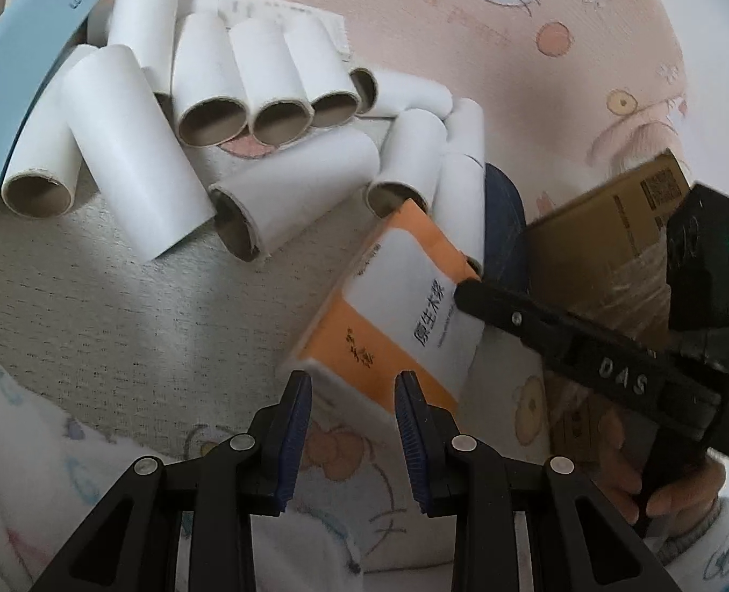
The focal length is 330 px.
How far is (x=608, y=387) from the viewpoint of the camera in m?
0.112

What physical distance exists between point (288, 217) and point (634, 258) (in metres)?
0.280

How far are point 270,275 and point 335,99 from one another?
0.145 meters

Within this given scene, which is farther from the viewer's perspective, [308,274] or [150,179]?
[308,274]

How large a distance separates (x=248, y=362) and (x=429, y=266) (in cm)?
11.2

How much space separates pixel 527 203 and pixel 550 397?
0.815 feet

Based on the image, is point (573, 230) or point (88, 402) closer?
point (88, 402)

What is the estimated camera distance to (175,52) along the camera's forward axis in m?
0.144

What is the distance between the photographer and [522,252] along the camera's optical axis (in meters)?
0.276

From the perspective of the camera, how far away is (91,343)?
0.121m

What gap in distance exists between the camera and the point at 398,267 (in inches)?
6.72

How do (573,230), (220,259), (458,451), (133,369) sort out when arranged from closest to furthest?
(458,451)
(133,369)
(220,259)
(573,230)

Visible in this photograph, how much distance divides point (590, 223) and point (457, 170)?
0.144 metres

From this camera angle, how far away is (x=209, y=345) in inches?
6.16

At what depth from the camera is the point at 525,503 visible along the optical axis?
0.063 metres

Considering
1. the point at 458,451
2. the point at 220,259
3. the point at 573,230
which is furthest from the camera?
the point at 573,230

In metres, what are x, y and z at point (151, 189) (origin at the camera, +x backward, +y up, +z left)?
(-0.116, 0.046, 0.092)

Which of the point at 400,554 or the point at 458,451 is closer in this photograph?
the point at 458,451

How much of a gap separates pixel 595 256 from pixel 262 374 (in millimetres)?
294

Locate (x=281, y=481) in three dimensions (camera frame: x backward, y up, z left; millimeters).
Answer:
(-68, -44, 19)

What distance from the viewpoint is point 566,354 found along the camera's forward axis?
0.131 meters

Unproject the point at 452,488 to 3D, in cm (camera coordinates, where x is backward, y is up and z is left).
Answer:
(-6.6, -4.4, -2.1)

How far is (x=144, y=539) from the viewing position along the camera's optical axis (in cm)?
4.0
